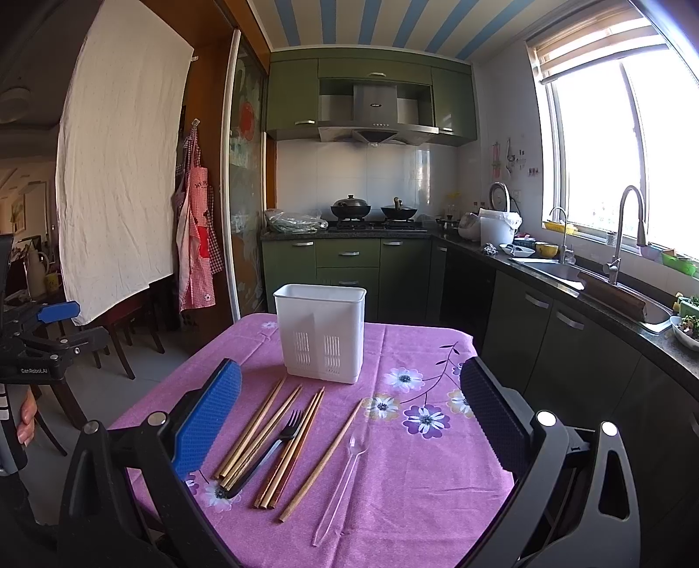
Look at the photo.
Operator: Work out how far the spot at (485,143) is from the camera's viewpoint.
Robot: approximately 179.3cm
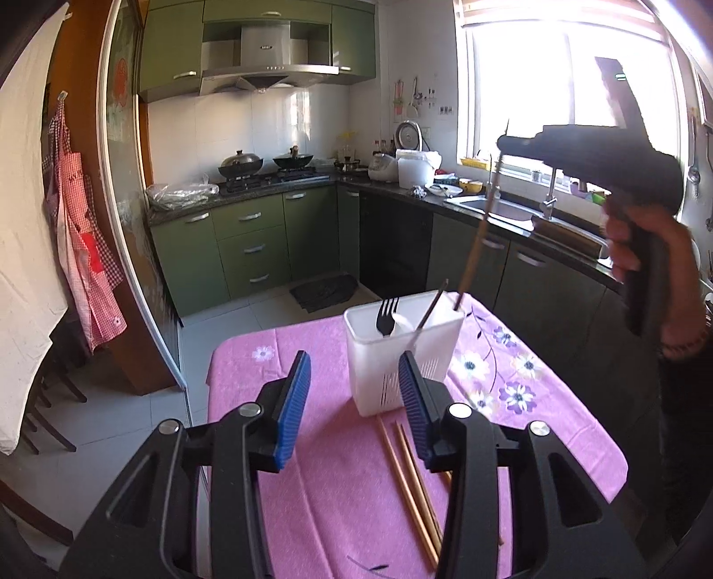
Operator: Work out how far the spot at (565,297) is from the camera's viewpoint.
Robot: approximately 72.9cm
